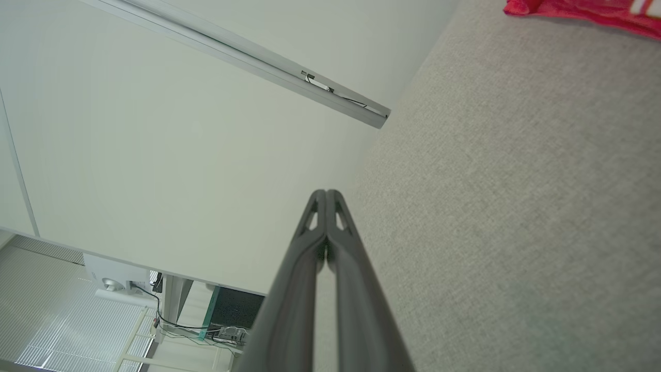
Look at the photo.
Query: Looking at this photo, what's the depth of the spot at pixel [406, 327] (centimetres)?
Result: Close to 20.0 cm.
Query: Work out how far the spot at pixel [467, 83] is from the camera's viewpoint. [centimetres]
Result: Somewhere near 23.5 cm.
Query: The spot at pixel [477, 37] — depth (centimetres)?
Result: 24.6 cm.
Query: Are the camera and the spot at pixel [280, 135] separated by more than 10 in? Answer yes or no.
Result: Yes.
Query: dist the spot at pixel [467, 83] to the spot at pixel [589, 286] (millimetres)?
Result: Somewhere around 188 mm.
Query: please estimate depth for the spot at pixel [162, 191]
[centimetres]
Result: The spot at pixel [162, 191] sits about 84.9 cm away.
